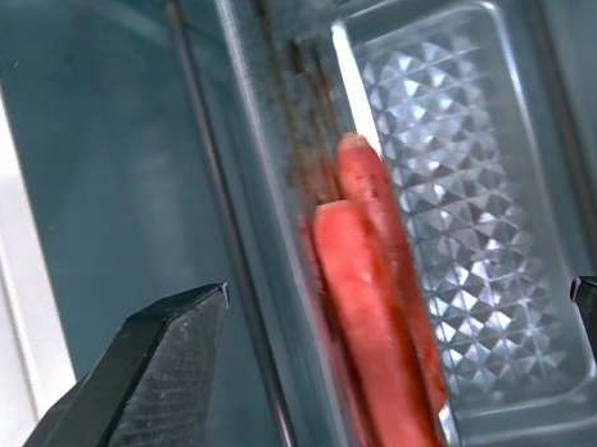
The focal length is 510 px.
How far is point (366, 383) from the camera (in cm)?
14.4
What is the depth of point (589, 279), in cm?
9.9
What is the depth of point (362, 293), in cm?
13.7
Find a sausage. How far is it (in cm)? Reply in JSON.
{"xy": [351, 252], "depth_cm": 13.5}
